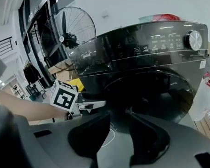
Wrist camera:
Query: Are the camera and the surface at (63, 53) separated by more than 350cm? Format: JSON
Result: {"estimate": false}
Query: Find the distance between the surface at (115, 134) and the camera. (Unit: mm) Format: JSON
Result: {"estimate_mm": 653}
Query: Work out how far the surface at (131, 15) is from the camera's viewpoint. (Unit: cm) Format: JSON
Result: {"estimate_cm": 56.3}
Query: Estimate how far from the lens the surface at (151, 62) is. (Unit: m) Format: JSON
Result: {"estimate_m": 0.173}
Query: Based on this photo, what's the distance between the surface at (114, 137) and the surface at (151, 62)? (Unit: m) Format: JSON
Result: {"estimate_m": 0.778}
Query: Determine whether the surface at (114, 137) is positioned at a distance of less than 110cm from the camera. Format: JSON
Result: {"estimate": true}
